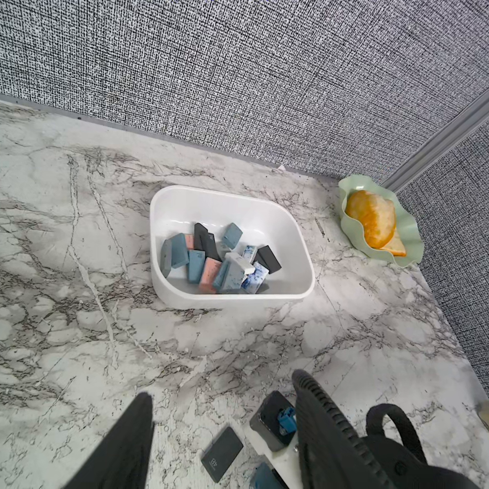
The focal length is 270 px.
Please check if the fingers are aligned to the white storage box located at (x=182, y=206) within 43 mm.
Nope
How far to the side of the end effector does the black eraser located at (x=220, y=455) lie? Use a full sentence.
The left/right displacement of the black eraser located at (x=220, y=455) relative to the tool tip is 1 mm to the right.
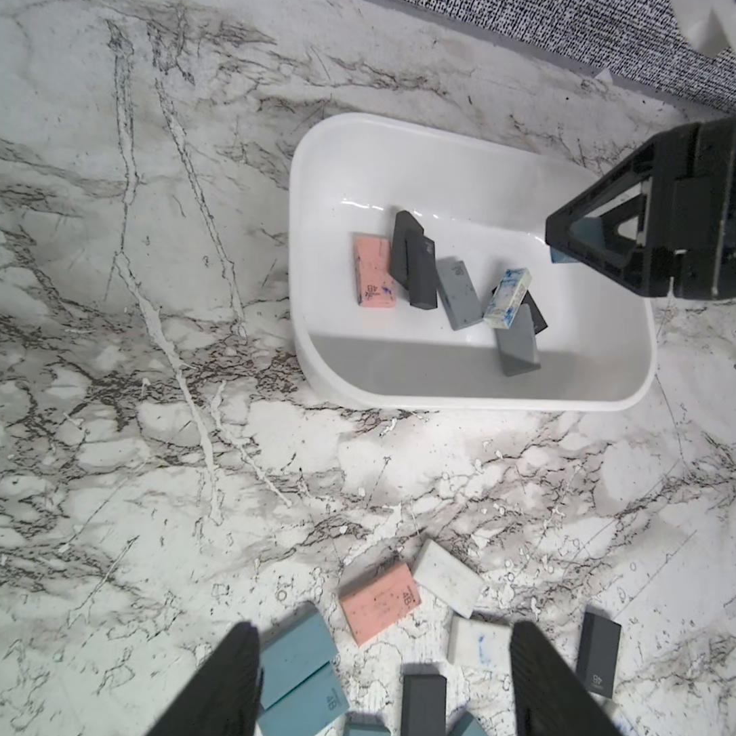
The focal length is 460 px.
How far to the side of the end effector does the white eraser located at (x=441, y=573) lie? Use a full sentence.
The left/right displacement of the white eraser located at (x=441, y=573) relative to the tool tip is 39 mm to the right.
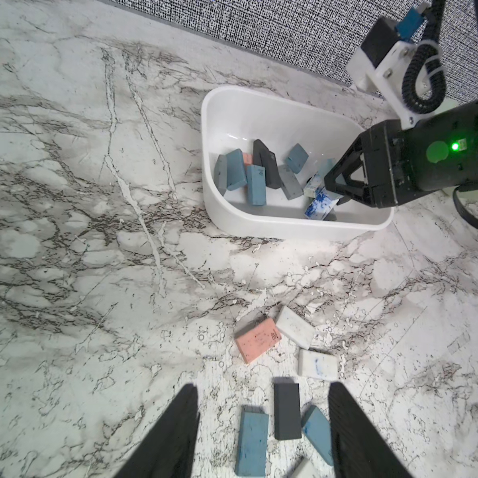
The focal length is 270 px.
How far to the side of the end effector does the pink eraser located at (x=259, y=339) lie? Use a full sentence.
The left/right displacement of the pink eraser located at (x=259, y=339) relative to the tool tip is 1 mm to the right.
